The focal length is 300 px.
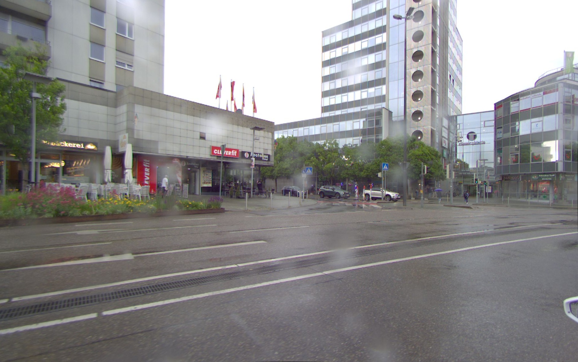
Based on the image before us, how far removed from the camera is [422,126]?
5330 cm

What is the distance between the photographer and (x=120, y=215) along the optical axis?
10.9m

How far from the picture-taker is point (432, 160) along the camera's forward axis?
1812 inches

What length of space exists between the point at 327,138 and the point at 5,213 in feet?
178

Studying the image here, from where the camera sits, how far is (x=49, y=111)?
16952mm

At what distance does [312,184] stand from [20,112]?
58697mm

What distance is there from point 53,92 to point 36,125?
2159mm

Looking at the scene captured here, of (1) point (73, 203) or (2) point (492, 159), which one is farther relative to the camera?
(2) point (492, 159)

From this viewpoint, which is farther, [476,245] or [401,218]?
[401,218]

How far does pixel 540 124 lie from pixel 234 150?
4467 centimetres

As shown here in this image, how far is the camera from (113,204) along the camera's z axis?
36.3ft

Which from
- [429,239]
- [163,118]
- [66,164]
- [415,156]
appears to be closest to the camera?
[429,239]

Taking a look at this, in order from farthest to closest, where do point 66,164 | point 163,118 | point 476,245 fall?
1. point 66,164
2. point 163,118
3. point 476,245

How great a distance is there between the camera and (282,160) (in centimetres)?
6113

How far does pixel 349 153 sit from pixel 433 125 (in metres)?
16.4

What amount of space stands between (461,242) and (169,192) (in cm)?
1065

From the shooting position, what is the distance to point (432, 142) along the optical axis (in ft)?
179

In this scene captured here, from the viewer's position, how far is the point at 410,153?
162 ft

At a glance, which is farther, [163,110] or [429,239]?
[163,110]

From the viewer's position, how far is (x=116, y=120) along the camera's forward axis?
22.5 metres

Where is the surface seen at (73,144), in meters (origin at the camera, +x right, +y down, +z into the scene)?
(-15.42, -2.58, 20.94)

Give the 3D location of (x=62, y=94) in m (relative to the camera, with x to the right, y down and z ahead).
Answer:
(-13.73, -5.12, 17.77)

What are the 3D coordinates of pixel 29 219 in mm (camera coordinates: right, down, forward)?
(-8086, 1070, 9175)
